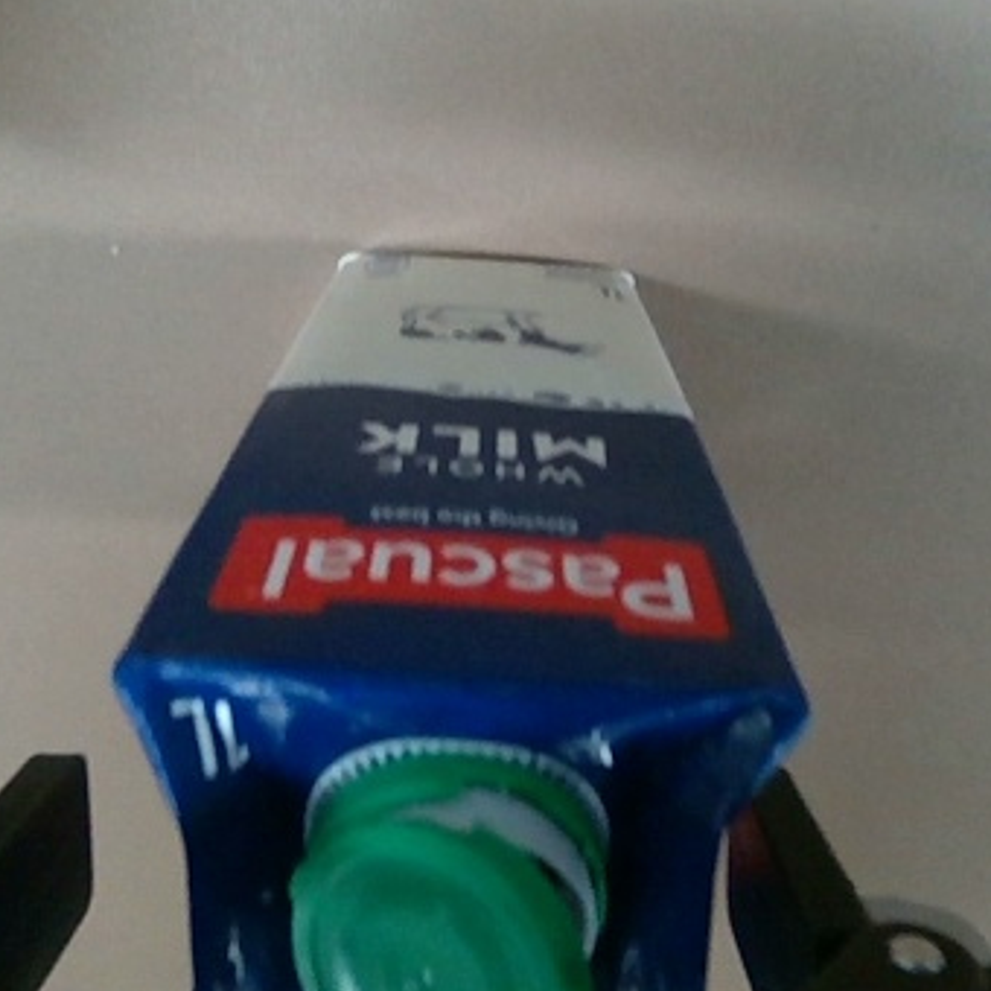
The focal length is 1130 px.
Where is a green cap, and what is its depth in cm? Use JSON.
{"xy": [450, 893], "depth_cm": 9.9}
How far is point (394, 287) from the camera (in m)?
0.257
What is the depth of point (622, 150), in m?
0.279
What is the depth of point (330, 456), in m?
0.156
